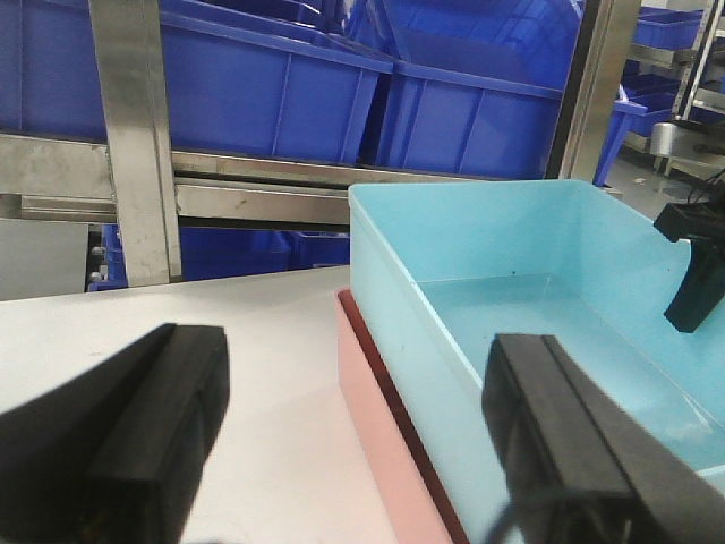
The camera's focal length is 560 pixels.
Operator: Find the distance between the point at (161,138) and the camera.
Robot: 58.3 centimetres from the camera.
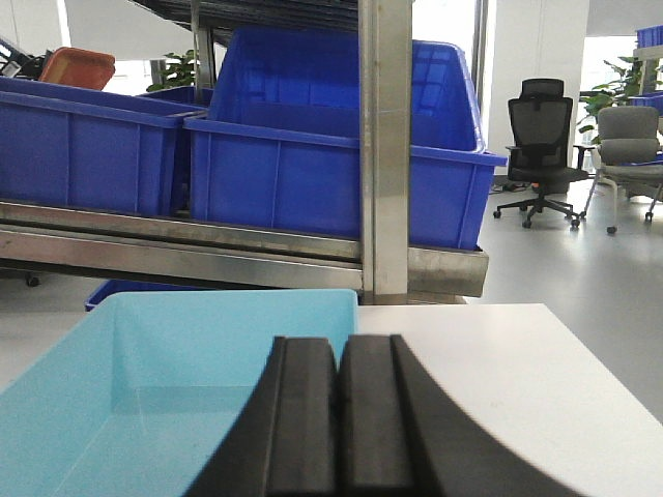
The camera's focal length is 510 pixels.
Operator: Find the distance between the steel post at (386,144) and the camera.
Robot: 65.7 centimetres from the camera.
